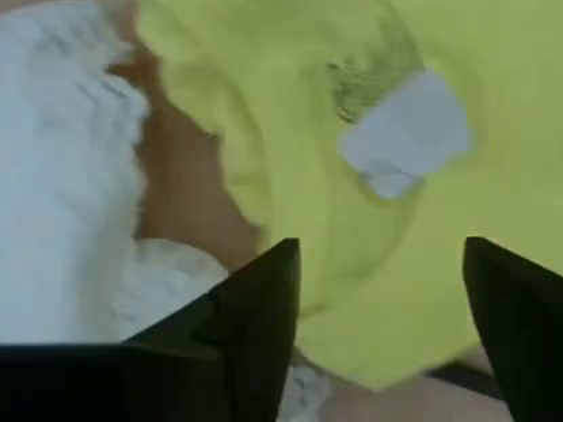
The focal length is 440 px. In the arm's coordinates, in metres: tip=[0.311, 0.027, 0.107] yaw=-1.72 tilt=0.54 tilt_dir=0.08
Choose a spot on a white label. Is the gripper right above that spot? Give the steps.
White label: pixel (403, 137)
Going straight down, the gripper lands at: (387, 253)
Error right in the picture ≈ 0.008 m
Error up in the picture ≈ 0.044 m
Picture right, in the arm's axes = (cos(yaw), sin(yaw)) = (cos(-1.72), sin(-1.72)) = (-0.149, -0.989)
Picture up, in the arm's axes = (-sin(yaw), cos(yaw)) = (0.989, -0.149)
Move = error right × picture right + error up × picture up = 0.008 × (-0.149, -0.989) + 0.044 × (0.989, -0.149) = (0.042, -0.014) m
Goal = tip + move = (0.311, 0.027) + (0.042, -0.014) = (0.353, 0.013) m
Distance to move = √(0.042² + (-0.014)²) = 0.044 m
Lined up (within 0.02 m)? 0.044 ≥ 0.02, so no
